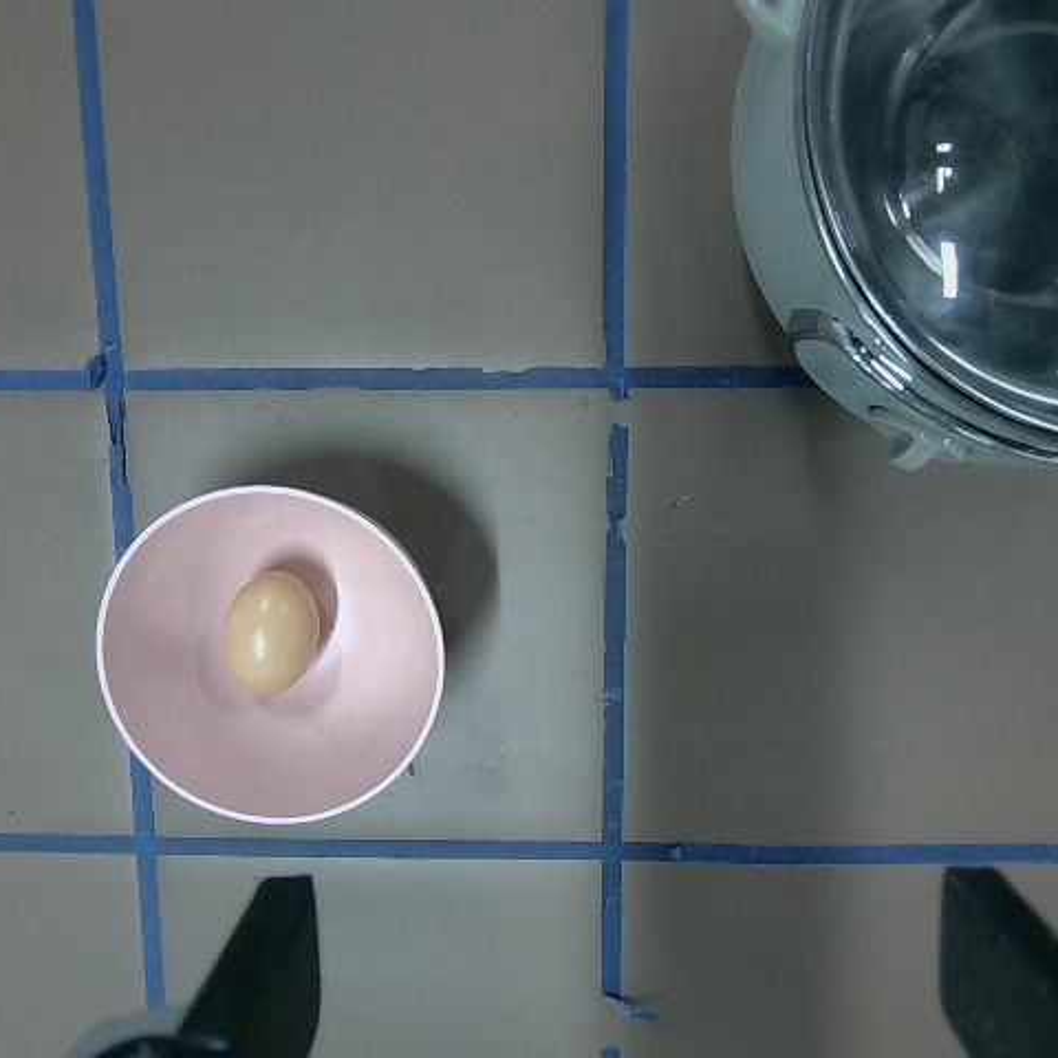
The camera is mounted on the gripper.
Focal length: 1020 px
Input: What distance is the egg seen at x=274, y=618 from the camera at? (in mm) Just the number.
Output: 463
Input: I'm wondering whether the egg seen at x=274, y=618 is less wide than 63 millimeters.
Output: Yes.
